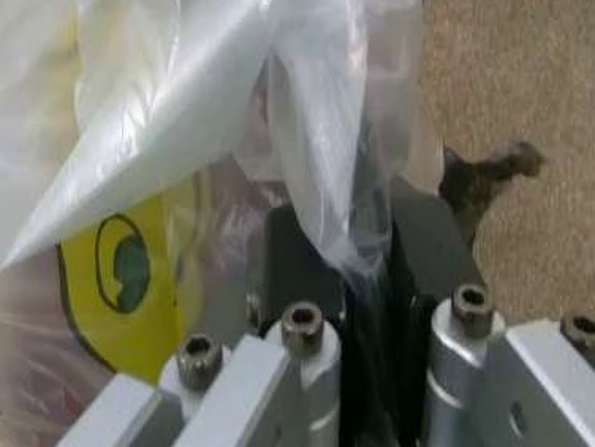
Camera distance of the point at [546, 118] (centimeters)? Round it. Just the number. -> 48
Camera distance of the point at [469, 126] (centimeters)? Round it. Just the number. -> 50
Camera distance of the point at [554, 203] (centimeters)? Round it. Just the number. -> 46
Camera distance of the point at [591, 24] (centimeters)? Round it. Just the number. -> 49
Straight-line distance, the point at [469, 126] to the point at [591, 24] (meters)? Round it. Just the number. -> 0.14
